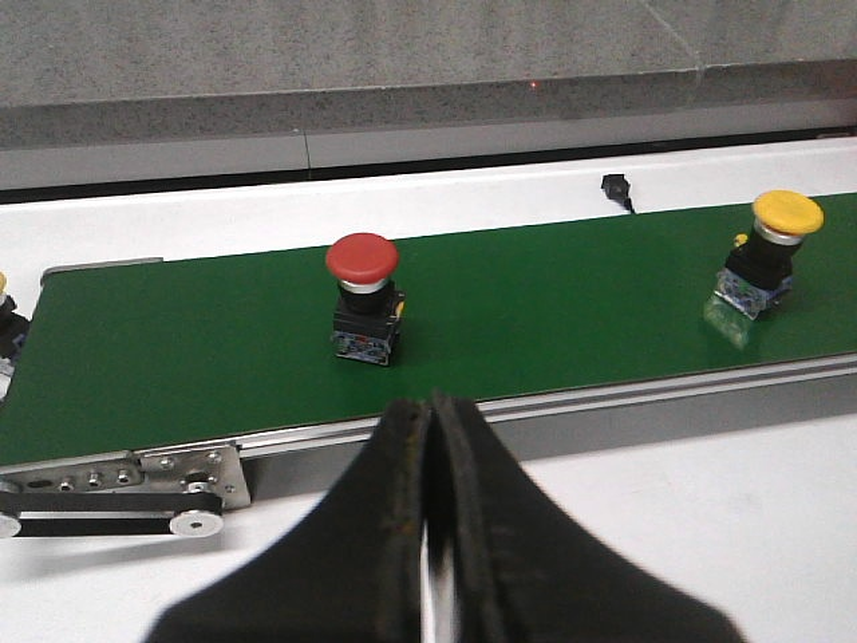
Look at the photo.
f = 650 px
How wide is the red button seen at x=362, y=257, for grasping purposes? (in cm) Looks like 3.8 cm.
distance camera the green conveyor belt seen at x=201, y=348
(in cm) I'd estimate 39.6 cm.
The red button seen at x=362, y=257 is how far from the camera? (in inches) 13.6 in from the camera.
